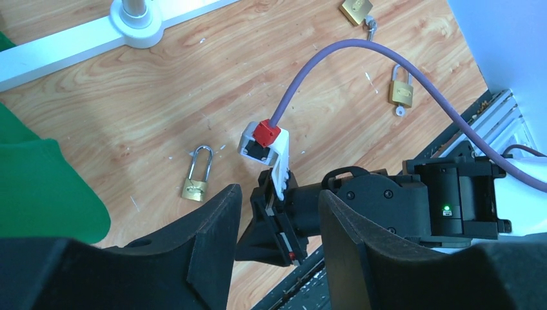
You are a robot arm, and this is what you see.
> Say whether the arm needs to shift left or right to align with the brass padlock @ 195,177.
Left.
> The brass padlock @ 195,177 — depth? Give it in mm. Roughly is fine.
Approx. 373 mm.
